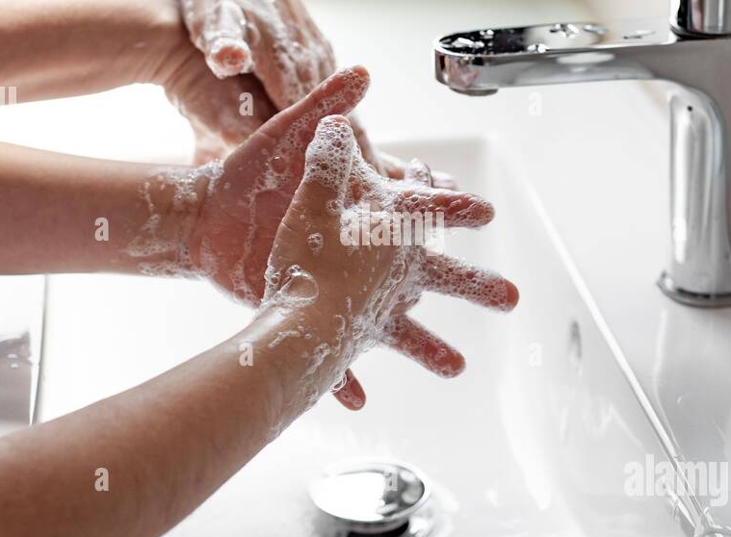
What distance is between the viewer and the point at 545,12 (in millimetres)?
1327

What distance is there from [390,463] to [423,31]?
22.2 inches

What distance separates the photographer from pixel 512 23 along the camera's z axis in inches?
50.6

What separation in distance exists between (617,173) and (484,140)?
0.13m

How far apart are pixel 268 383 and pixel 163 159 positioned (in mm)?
540

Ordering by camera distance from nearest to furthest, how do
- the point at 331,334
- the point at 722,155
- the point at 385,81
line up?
the point at 331,334 < the point at 722,155 < the point at 385,81

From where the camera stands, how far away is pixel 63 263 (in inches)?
33.6

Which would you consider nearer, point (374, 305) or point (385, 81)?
point (374, 305)

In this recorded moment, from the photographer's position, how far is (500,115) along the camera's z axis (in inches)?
45.0

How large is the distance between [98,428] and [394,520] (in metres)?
0.32

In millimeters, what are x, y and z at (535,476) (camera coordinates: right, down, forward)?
(114, 139, 874)

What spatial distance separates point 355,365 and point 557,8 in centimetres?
52

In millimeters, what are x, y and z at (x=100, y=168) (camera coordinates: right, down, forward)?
(-172, -65, 855)

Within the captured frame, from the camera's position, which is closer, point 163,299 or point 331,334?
point 331,334

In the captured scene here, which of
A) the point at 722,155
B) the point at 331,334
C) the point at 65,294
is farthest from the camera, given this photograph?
the point at 65,294

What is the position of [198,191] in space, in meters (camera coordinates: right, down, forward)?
(-0.10, -0.05, 0.82)

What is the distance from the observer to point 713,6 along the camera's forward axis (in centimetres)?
75

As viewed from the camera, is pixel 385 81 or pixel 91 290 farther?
pixel 385 81

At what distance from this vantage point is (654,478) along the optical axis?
723 millimetres

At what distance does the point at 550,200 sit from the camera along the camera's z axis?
101cm

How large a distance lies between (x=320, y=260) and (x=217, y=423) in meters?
0.12

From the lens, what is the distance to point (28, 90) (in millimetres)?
1003

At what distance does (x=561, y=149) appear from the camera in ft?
3.53
